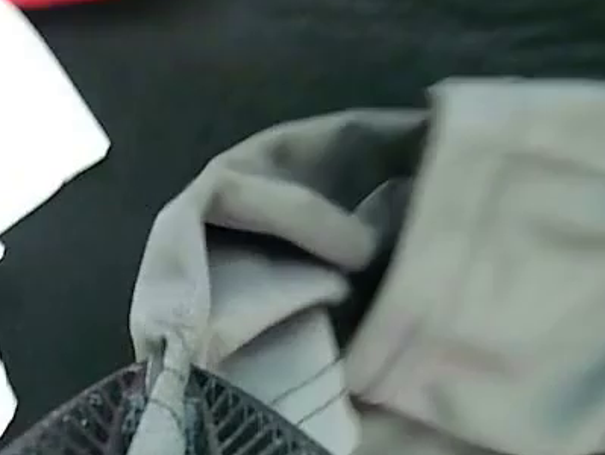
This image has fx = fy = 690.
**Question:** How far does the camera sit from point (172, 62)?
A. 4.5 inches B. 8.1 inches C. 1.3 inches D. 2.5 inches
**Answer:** B.

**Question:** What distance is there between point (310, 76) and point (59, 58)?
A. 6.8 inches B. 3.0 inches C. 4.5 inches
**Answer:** B.

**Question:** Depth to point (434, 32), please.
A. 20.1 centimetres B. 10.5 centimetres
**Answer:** A.

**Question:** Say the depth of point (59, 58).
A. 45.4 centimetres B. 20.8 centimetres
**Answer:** B.

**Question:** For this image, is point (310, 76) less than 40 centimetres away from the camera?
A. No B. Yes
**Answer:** B.

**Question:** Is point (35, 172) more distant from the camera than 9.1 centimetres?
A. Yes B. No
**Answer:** A.

